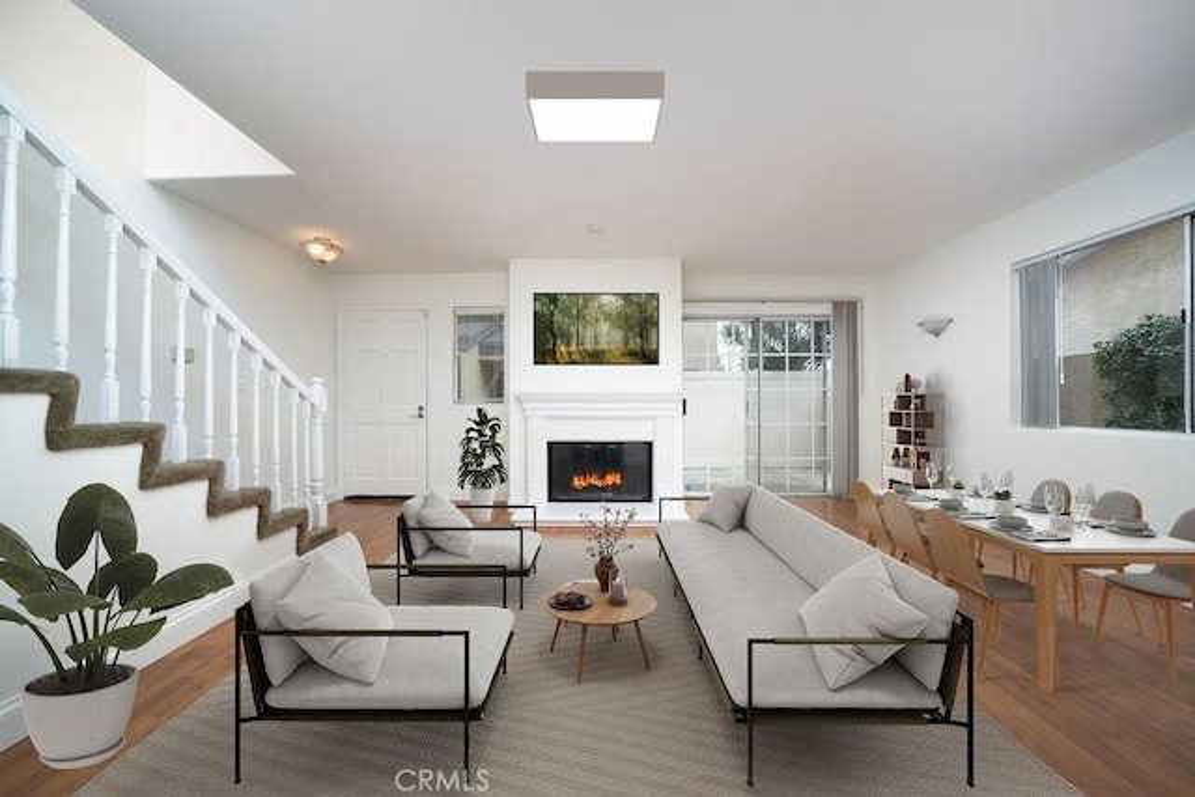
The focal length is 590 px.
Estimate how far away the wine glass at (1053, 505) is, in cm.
287.3
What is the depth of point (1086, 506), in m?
3.01
